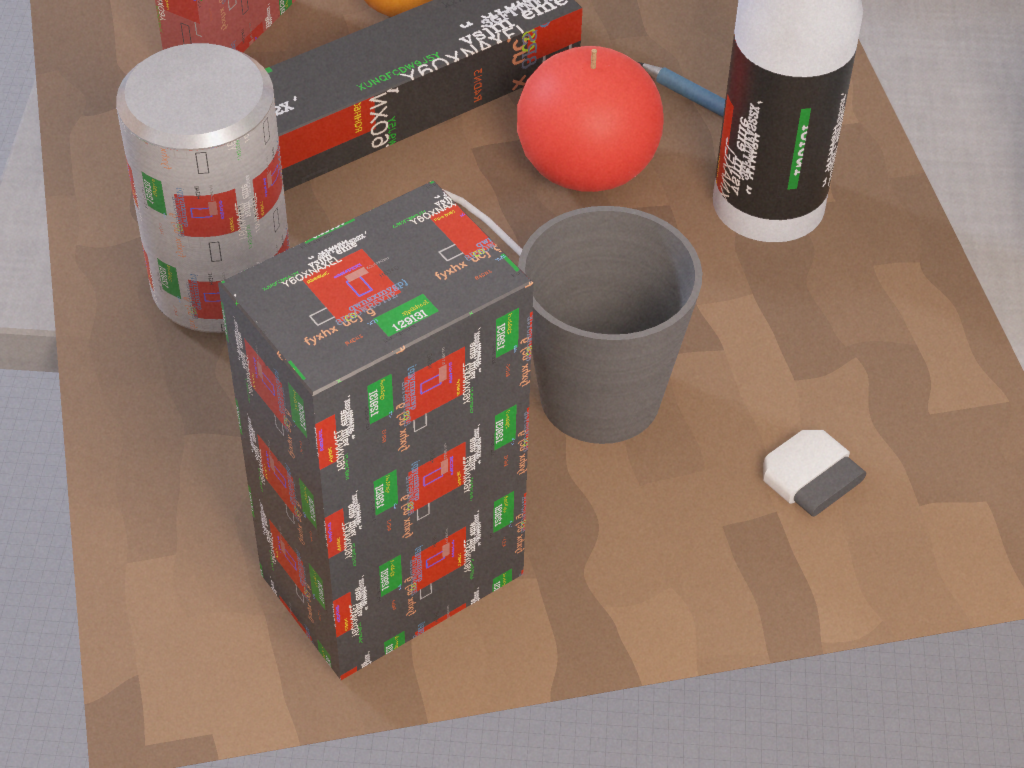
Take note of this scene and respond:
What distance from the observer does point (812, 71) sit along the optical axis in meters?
0.850

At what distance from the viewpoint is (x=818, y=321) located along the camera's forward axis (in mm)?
899

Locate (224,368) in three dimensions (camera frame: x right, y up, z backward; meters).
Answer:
(-0.130, 0.007, -0.875)

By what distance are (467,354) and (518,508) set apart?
111mm

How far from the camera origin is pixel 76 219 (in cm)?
93.4

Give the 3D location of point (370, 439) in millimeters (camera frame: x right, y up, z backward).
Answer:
(-49, -19, -671)

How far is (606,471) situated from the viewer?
84.0cm

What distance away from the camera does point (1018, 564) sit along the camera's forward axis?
0.812m

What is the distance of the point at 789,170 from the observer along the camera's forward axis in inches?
35.23

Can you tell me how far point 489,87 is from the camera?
98.4 centimetres

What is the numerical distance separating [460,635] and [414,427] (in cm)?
13.5

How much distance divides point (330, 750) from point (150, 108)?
32.32 inches

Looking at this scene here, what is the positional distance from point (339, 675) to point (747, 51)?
327mm

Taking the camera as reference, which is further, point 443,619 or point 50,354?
point 50,354

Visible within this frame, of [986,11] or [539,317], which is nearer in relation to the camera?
[539,317]

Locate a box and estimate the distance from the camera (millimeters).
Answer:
[384,421], 669 millimeters

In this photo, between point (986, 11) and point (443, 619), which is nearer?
point (443, 619)

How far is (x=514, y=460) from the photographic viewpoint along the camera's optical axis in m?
0.739
